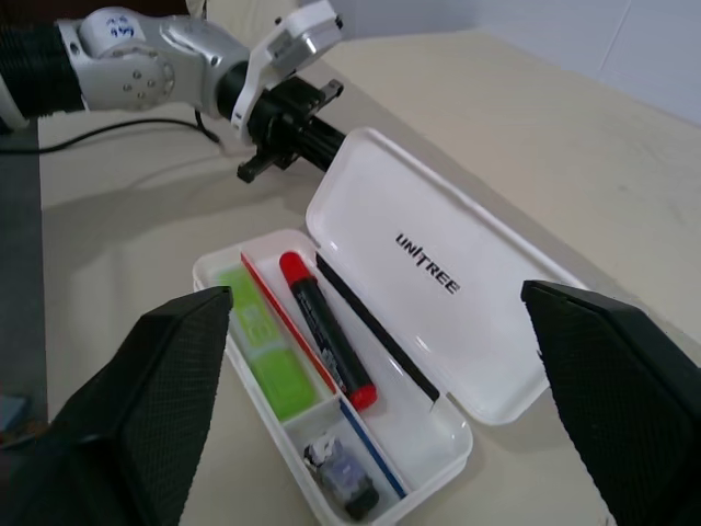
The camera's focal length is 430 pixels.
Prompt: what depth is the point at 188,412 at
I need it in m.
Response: Somewhere near 0.074 metres.

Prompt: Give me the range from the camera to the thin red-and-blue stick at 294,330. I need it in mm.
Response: Estimated at 271 millimetres.

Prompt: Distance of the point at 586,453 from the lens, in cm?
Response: 7.6 centimetres from the camera.

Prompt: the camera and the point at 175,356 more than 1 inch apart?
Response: yes

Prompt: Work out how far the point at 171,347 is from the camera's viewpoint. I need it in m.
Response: The depth is 0.070 metres.

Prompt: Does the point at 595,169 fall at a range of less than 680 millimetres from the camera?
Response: yes

